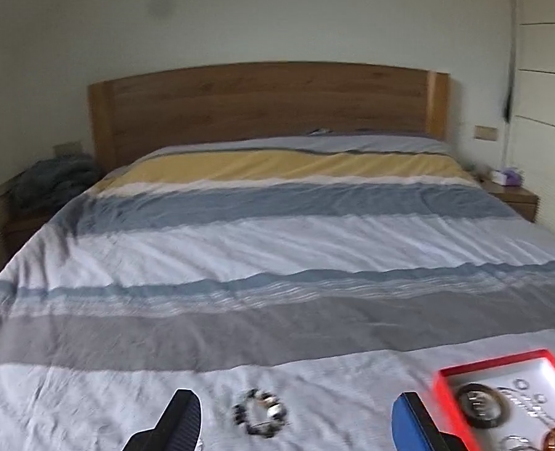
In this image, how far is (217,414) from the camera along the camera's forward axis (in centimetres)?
42.8

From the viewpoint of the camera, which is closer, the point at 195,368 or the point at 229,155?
the point at 195,368

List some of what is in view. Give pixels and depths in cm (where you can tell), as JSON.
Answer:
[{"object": "dark bangle", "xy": [479, 404]}, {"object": "red tray", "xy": [552, 398], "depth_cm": 40.2}, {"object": "bead bracelet", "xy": [260, 413]}, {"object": "bed", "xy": [288, 275], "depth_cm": 75.5}]

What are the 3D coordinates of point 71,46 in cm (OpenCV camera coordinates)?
(-107.2, -99.9, 164.2)

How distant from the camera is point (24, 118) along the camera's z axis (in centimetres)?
172.7

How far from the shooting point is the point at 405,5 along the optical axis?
1.73 metres

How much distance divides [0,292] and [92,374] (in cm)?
41.7

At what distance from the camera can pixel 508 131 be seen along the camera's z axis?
200.2 centimetres

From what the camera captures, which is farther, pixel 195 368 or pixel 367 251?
pixel 367 251

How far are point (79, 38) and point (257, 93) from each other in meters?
1.02

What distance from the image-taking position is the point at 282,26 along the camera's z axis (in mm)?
1743

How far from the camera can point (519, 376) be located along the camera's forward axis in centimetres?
45.3

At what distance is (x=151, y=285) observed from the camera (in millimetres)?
742

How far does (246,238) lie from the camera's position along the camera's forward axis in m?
0.95

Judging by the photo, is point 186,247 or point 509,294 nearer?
point 509,294

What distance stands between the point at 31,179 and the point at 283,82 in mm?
1327

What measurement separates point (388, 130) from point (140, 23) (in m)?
1.40

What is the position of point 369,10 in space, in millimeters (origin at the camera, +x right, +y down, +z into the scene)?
(453, -1161, 1738)
